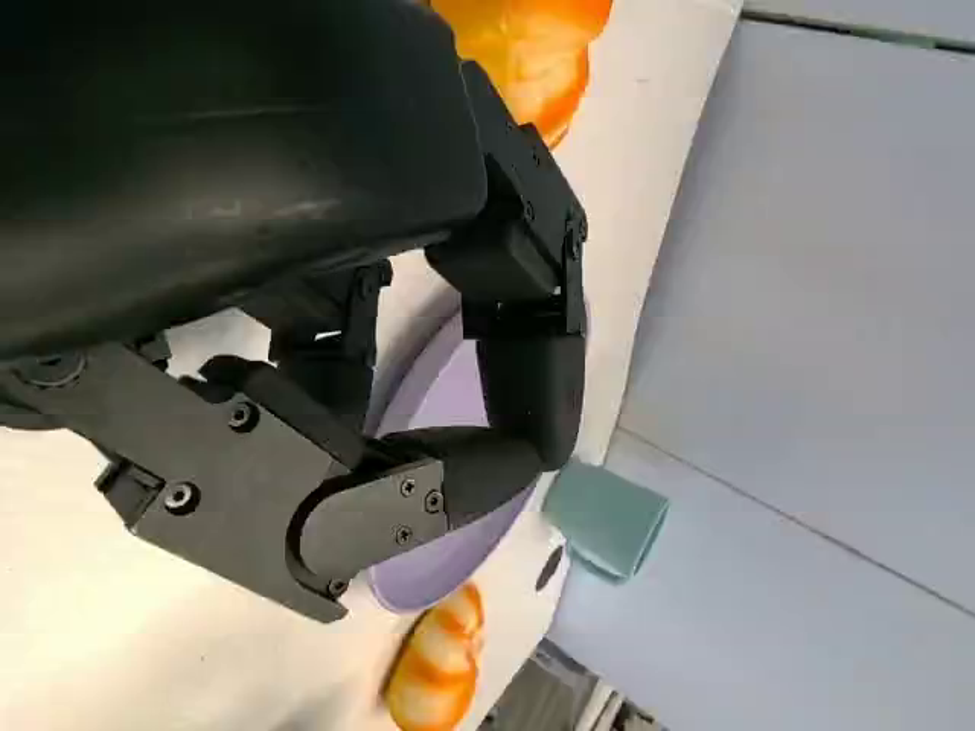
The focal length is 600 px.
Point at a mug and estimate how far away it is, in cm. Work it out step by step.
Position in the image: (607, 520)
Endpoints: (579, 559), (620, 477)
Span in pixels = sqrt((620 - 579)^2 + (559 - 477)^2) = 92 px
Actual span: about 7.9 cm
Distance = focal length * actual span / span in pixels = 600 * 7.9 / 92 = 51.5 cm
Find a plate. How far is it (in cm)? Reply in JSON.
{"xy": [413, 571], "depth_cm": 32.4}
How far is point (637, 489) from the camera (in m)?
0.488
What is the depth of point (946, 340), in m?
0.415
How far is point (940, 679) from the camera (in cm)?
46.8
